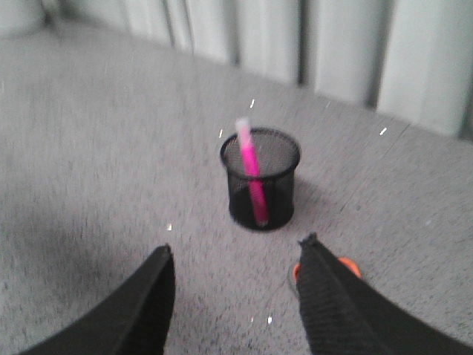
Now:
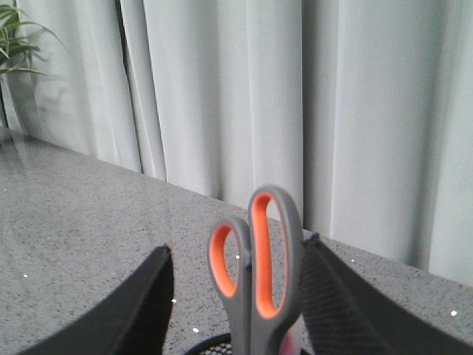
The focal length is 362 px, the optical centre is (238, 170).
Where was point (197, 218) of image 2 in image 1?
[223, 80]
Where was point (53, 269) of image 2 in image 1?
[134, 116]
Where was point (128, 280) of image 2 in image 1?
on the gripper
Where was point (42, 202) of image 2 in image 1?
[105, 73]
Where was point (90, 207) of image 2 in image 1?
[142, 75]
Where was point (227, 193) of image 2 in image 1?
[243, 60]
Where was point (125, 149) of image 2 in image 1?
[156, 26]
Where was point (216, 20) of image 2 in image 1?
out of view
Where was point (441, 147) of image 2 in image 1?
[391, 20]
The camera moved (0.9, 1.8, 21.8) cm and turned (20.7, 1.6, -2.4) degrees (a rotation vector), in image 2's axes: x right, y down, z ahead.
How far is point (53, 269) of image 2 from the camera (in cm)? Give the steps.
Match in image 1: (134, 116)
Lens distortion: small
Without the rotation = (134, 116) rotated by (-20.7, -1.6, 2.4) degrees = (121, 244)
Parallax in x = 121 − 53 = 68 px
Pixels from centre = 121 − 238 = -117 px
Depth = (focal length × move right − pixels from centre × move ahead) / parallax = (362 × 0.9 − (-117) × 21.8) / 68 = (325.8 − (-2550.6)) / 68 = 2876.4 / 68 = 42.3 cm
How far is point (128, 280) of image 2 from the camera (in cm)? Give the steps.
Match in image 1: it moves with the camera, so can't triangulate
Depth ≈ 8.9 cm
